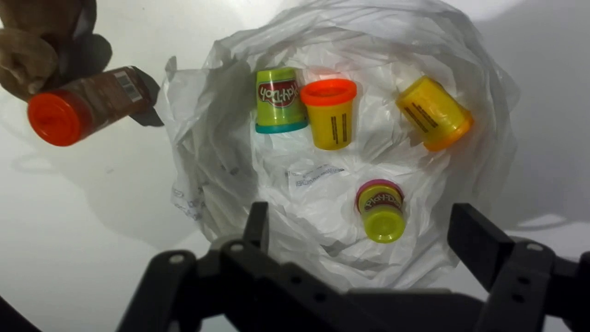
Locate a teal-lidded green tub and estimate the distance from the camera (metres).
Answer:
(278, 101), 0.300 metres

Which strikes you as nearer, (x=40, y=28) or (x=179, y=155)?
(x=179, y=155)

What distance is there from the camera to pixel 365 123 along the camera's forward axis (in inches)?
13.44

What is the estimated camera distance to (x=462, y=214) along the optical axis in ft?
0.49

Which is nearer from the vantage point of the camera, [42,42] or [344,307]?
[344,307]

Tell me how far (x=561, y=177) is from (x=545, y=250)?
0.981 feet

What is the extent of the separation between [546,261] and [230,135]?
11.61 inches

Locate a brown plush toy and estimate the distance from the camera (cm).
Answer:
[34, 50], 27.5 cm

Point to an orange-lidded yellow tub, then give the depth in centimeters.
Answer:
(431, 113), 29.1 centimeters

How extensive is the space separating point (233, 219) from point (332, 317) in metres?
0.28

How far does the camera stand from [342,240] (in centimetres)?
40.1

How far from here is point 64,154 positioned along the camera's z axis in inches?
15.69

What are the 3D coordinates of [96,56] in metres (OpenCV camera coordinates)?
(-0.204, -0.114, 0.344)

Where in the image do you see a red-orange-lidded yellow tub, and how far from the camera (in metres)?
(330,122), 0.304 metres

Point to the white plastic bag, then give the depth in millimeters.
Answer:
(214, 139), 350 millimeters

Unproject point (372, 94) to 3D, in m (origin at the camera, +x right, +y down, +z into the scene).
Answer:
(0.073, -0.072, 0.328)

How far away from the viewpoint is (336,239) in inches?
15.79

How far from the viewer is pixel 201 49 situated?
0.33 metres

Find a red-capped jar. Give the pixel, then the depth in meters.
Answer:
(103, 101), 0.286 meters

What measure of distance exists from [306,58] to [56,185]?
1.146ft

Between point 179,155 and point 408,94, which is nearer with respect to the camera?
point 179,155

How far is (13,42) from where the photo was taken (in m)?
0.26

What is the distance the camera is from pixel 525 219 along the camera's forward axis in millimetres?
373
